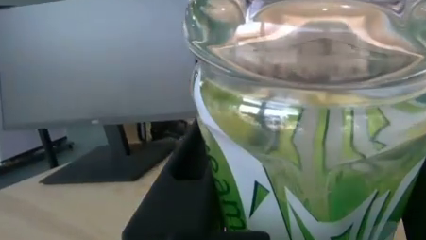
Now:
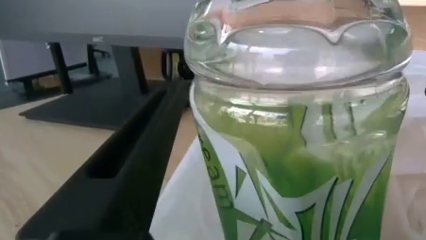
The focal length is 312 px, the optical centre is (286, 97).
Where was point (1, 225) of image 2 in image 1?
[64, 238]
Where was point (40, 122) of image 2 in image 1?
[55, 185]
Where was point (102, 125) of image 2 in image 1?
[104, 179]
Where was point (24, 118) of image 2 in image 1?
[42, 185]
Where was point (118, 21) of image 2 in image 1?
[109, 108]
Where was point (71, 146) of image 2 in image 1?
[87, 195]
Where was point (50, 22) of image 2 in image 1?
[57, 113]
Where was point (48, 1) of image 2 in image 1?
[55, 99]
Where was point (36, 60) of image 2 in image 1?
[25, 141]
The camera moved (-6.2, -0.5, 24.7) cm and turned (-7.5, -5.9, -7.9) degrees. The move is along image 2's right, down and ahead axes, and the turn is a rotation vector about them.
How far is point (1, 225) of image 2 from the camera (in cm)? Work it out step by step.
In image 1: (64, 238)
Lens distortion: small
Corrected for the turn = (64, 238) rotated by (7.5, 5.9, 7.9) degrees = (104, 158)
Shift in x = 104 - 1 = 103 px
Pixels from centre = 104 - 286 = -182 px
Depth = (focal length * move right - pixels from centre * move ahead) / shift = (312 * (-6.2) - (-182) * 24.7) / 103 = (-1934.4 - (-4495.4)) / 103 = 2561 / 103 = 24.9 cm
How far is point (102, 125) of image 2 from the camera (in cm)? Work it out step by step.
In image 1: (104, 179)
Lens distortion: small
Corrected for the turn = (104, 179) rotated by (7.5, 5.9, 7.9) degrees = (142, 112)
Shift in x = 142 - 102 = 40 px
Pixels from centre = 142 - 286 = -144 px
Depth = (focal length * move right - pixels from centre * move ahead) / shift = (312 * (-6.2) - (-144) * 24.7) / 40 = (-1934.4 - (-3556.8)) / 40 = 1622.4 / 40 = 40.6 cm
